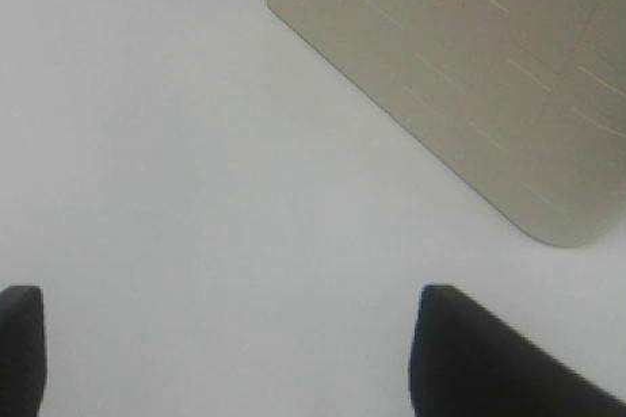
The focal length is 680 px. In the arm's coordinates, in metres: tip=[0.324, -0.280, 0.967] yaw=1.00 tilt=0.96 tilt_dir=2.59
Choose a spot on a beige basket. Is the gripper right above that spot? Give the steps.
Beige basket: at (493, 22)
Where the gripper would land: below the image
Offset right in the image ≈ 0.135 m
Offset up in the image ≈ 0.208 m
Image right, in the arm's axes = (cos(yaw), sin(yaw)) = (cos(1.00), sin(1.00)) = (0.540, 0.841)
Image up, in the arm's axes = (-sin(yaw), cos(yaw)) = (-0.841, 0.540)
Move = offset right · image right + offset up · image up = 0.135 · (0.540, 0.841) + 0.208 · (-0.841, 0.540) = (-0.102, 0.226) m
New position = tip + move = (0.324, -0.280) + (-0.102, 0.226) = (0.222, -0.054) m
Distance to move = √((-0.102)² + 0.226²) = 0.248 m
Lined up (within 0.02 m)? 0.248 ≥ 0.02, so no
